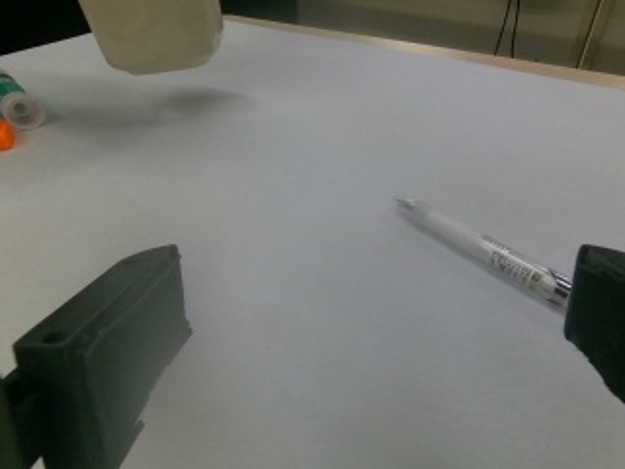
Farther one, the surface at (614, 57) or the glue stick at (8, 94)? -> The surface at (614, 57)
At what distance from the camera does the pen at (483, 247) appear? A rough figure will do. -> About 19 cm
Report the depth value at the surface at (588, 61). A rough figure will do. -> About 123 cm
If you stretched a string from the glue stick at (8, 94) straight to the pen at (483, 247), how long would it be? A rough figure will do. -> About 35 cm
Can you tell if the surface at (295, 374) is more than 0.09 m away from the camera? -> Yes
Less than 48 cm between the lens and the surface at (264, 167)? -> Yes
